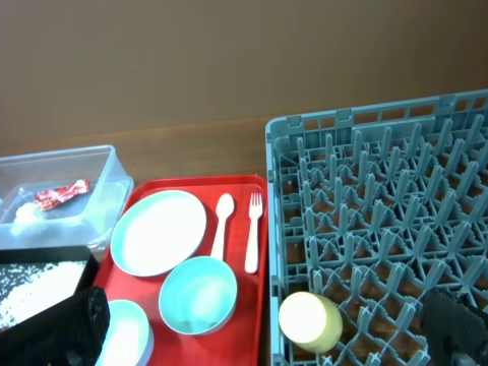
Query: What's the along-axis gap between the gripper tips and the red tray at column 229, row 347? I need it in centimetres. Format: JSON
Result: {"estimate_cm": 25.9}
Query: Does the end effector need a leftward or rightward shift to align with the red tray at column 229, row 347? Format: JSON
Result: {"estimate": "left"}
